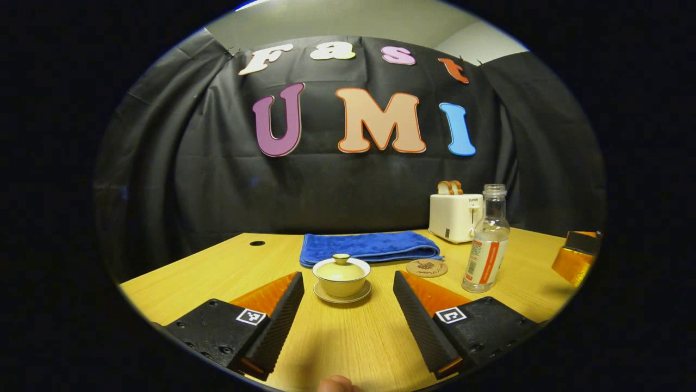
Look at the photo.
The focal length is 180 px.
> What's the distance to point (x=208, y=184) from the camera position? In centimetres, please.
around 55.2 cm
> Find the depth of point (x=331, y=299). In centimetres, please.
around 20.6 cm
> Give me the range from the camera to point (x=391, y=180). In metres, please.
around 0.632 m
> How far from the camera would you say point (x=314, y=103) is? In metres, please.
around 0.587 m
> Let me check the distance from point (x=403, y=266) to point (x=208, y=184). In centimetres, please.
around 76.7 cm
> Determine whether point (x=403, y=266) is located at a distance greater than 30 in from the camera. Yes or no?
no
